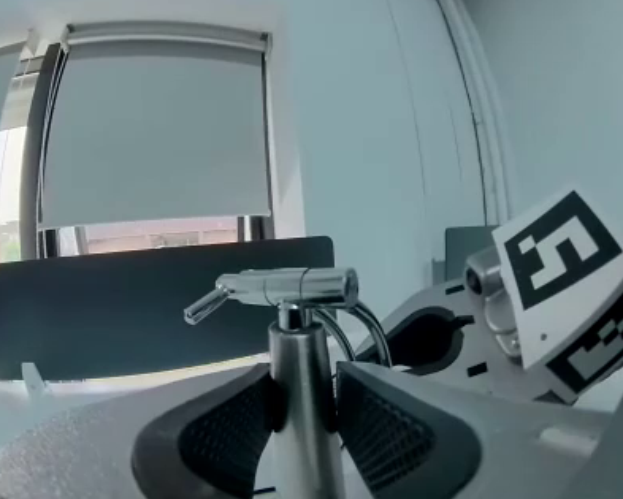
Question: Which would the camera see as farther away: point [500, 217] or the post at [308, 354]?
Answer: Point [500, 217] lies farther out.

Question: Which would the camera see as farther away: point [235, 132] or point [305, 293]?
Answer: Point [235, 132] lies farther out.

Question: Which would the camera see as farther away: point [328, 303] or point [137, 354]?
Answer: Point [137, 354] lies farther out.

Question: Which would the camera see as farther away: point [160, 95] or point [493, 219]?
Answer: Point [493, 219] lies farther out.

